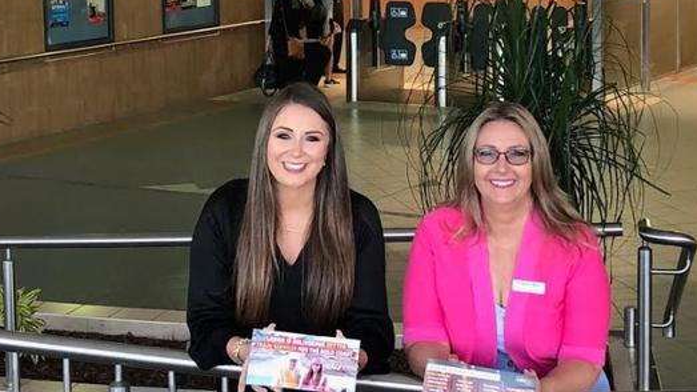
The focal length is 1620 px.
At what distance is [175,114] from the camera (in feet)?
54.2

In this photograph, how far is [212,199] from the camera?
13.6 feet

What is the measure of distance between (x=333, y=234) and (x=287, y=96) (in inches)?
14.4

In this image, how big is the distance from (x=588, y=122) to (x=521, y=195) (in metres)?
2.65

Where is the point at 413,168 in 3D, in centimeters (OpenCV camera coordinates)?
(52, -22, 1284)

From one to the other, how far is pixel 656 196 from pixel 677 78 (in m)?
7.06

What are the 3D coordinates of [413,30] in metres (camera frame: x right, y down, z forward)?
(0.65, -1.66, 16.26)

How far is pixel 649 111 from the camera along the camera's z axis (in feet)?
52.8

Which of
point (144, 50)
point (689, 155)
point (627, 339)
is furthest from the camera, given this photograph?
point (144, 50)

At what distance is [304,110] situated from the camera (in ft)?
13.4

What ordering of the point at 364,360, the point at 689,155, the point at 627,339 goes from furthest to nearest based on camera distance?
the point at 689,155, the point at 627,339, the point at 364,360

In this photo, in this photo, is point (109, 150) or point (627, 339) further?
point (109, 150)

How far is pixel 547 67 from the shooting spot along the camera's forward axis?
21.8ft

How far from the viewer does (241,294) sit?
406cm

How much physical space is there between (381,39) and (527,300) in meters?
12.8

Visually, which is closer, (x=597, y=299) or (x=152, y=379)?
(x=597, y=299)

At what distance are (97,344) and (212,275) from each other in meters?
0.34

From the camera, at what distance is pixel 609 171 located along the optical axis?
275 inches

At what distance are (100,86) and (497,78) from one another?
9875 millimetres

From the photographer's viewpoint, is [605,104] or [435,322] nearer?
[435,322]

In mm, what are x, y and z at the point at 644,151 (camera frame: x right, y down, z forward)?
(2617, -395, 14359)

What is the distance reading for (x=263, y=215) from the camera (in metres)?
4.07

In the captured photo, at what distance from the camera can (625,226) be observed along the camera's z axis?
11275 mm
